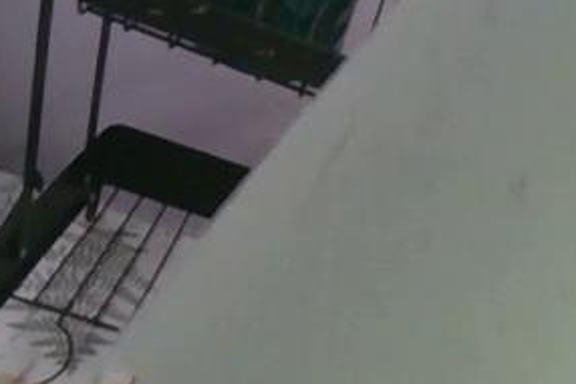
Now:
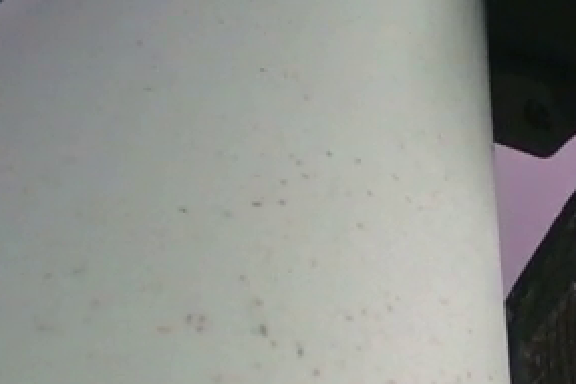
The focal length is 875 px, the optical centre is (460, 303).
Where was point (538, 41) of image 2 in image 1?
out of view
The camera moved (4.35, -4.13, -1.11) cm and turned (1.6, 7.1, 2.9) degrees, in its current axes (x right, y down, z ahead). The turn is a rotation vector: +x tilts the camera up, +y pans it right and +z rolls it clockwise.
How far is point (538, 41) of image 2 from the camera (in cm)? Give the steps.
Same point in image 1: out of view, so can't triangulate
Depth by eye ≈ 17.5 cm
